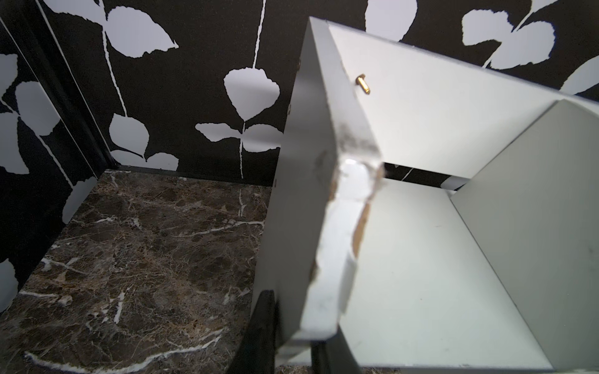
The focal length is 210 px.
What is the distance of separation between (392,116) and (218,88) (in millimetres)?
320

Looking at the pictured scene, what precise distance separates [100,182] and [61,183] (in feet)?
0.17

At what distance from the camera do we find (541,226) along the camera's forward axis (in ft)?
0.51

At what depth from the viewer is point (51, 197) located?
0.36 meters

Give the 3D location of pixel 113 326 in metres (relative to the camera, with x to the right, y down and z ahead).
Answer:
(-0.249, 0.189, 0.290)

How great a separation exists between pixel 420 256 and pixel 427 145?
0.09m

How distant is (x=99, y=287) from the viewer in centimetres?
31.4

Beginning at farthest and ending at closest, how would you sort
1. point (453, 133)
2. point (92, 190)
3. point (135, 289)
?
point (92, 190)
point (135, 289)
point (453, 133)

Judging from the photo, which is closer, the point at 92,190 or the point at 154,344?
the point at 154,344

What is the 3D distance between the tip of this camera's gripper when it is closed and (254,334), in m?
0.03

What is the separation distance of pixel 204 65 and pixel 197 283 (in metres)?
0.34

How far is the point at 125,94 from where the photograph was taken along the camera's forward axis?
1.221 feet

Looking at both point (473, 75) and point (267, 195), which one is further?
point (267, 195)

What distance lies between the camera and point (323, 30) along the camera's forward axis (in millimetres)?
105

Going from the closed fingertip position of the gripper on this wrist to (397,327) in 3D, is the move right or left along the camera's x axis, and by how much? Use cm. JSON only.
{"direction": "right", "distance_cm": 6.4}

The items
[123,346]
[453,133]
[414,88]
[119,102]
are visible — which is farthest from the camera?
[119,102]

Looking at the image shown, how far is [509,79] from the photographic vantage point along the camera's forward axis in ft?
0.48

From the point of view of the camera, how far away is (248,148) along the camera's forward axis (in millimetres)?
472

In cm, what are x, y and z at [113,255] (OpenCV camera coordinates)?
(-29.8, 11.5, 34.6)

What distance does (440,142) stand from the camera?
0.18 meters

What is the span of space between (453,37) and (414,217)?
0.33 meters

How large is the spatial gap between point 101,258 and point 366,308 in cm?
41.5

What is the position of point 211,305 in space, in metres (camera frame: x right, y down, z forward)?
(-0.130, 0.184, 0.332)

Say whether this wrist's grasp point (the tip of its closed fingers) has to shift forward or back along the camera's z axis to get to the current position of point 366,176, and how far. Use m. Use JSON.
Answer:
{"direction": "back", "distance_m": 0.053}

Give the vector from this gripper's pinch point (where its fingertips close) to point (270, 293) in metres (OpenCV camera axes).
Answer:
(-0.010, -0.006, -0.007)

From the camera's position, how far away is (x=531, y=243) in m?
0.16

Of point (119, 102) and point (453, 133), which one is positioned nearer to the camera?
point (453, 133)
